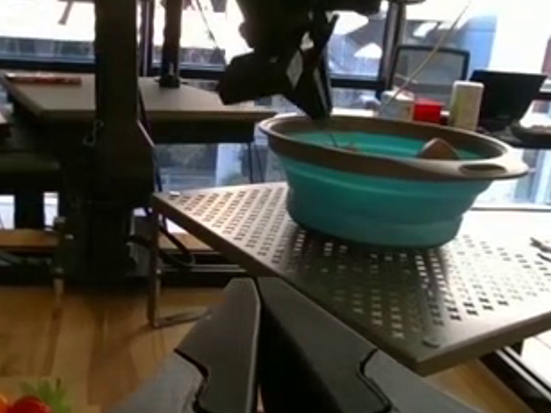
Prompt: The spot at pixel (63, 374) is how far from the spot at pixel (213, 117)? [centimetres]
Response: About 65.7 cm.

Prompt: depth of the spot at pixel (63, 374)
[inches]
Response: About 18.9 in.

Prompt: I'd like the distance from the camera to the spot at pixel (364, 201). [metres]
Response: About 0.419 m.

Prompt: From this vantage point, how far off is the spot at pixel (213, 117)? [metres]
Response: About 1.055 m.

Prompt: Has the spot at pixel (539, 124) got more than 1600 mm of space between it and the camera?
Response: Yes.

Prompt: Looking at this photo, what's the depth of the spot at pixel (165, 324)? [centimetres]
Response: About 58.7 cm.

